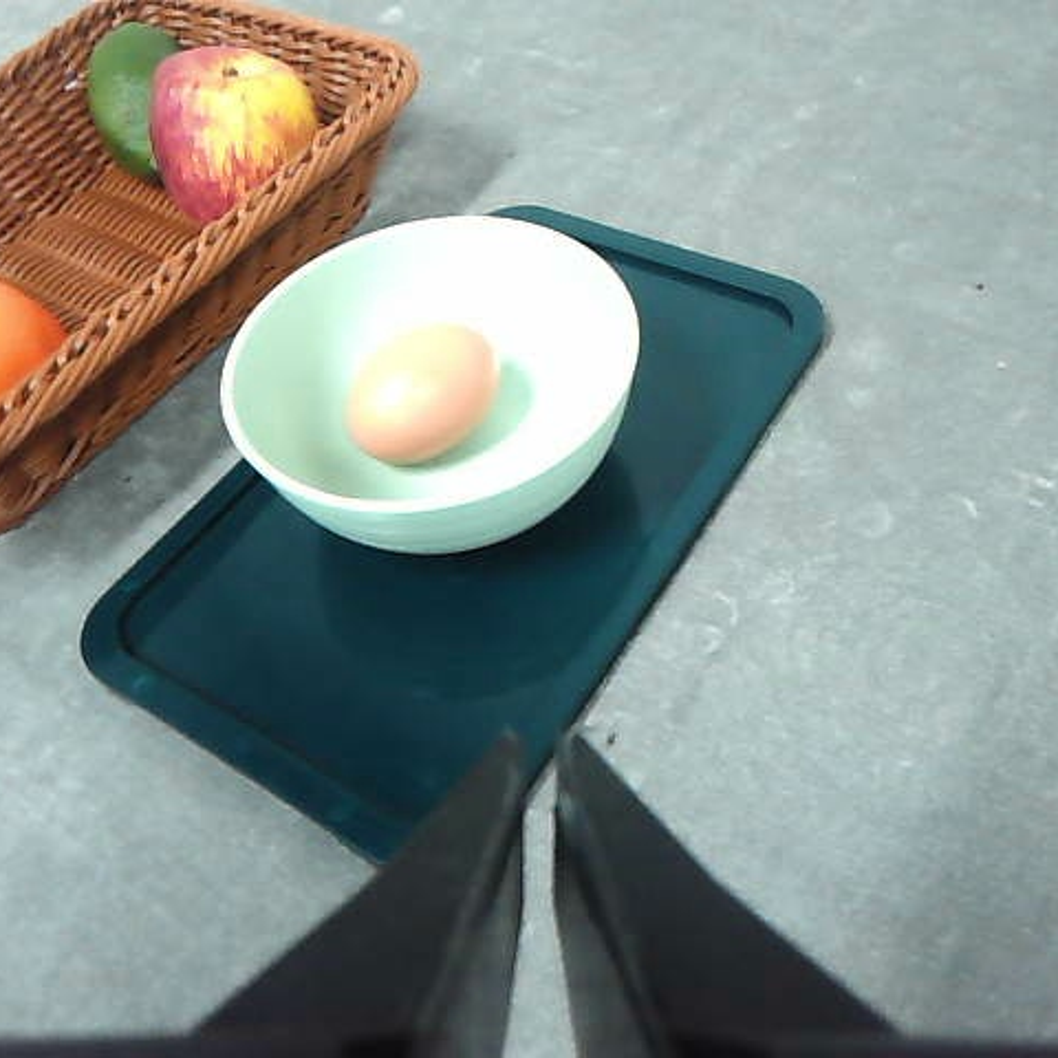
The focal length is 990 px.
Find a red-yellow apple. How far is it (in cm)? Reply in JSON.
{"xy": [232, 109], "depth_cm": 39.4}
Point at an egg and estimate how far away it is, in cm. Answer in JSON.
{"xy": [422, 391], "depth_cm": 34.1}
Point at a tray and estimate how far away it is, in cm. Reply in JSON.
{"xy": [344, 671], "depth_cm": 31.7}
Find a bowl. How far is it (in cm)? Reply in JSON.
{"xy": [554, 309], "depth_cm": 35.2}
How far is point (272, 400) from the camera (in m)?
0.333
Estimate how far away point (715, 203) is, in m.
0.442
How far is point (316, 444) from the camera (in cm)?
34.6
